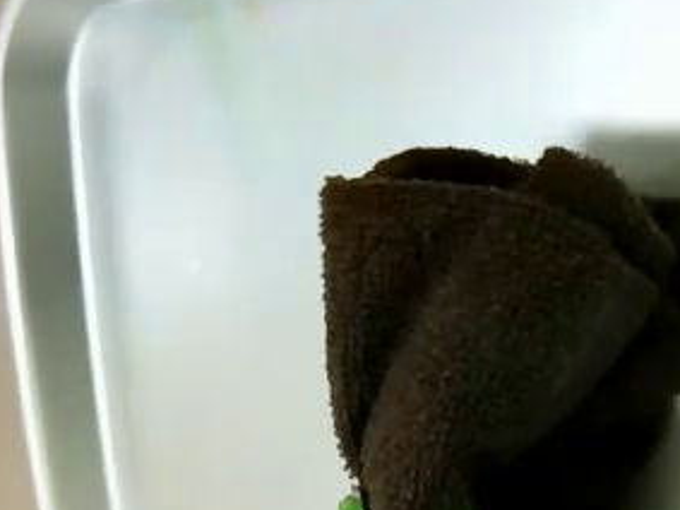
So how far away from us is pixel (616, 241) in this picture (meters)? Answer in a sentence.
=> The distance between the lens and pixel (616, 241) is 0.132 meters.
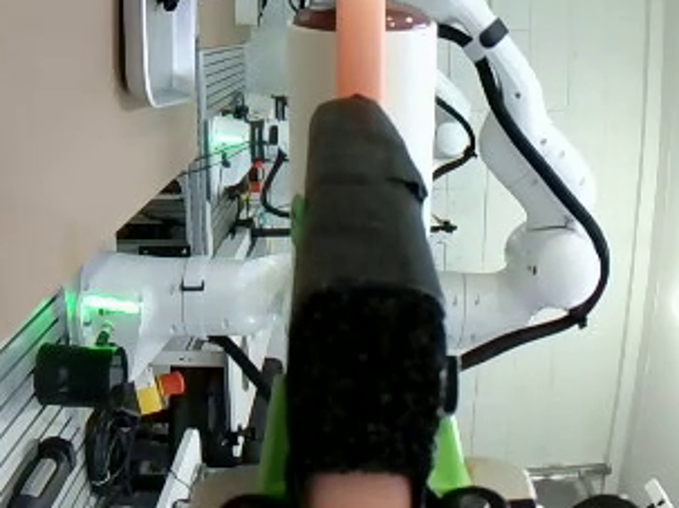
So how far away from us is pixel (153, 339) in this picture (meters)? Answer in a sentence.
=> The distance between the lens and pixel (153, 339) is 1.127 meters.
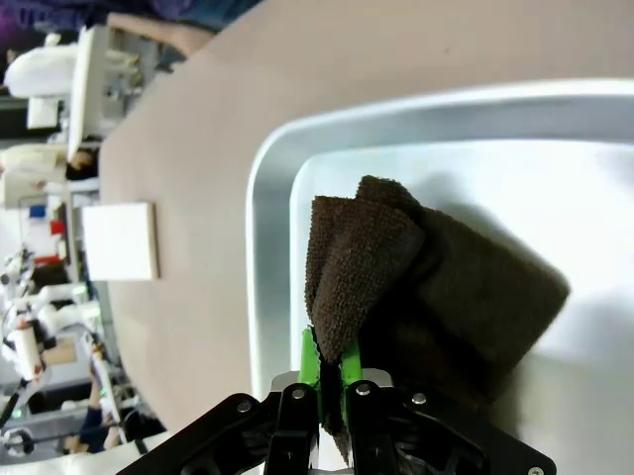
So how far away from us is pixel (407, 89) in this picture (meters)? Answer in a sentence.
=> The distance between the lens and pixel (407, 89) is 0.164 meters.
